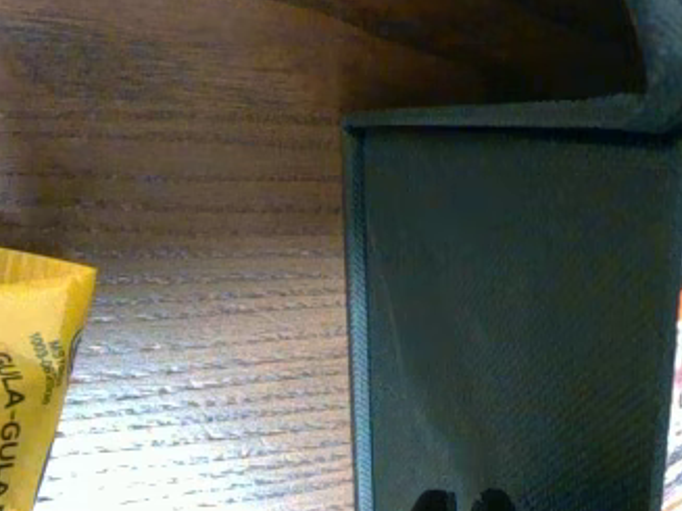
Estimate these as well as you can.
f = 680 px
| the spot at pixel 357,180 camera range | 13cm |
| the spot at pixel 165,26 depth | 12cm |
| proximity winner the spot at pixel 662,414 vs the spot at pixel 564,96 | the spot at pixel 662,414 |
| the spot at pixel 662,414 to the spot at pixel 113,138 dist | 9cm |
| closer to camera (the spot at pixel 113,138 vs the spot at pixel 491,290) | the spot at pixel 491,290 |
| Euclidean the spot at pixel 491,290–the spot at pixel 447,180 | 2cm |
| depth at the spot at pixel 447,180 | 10cm |
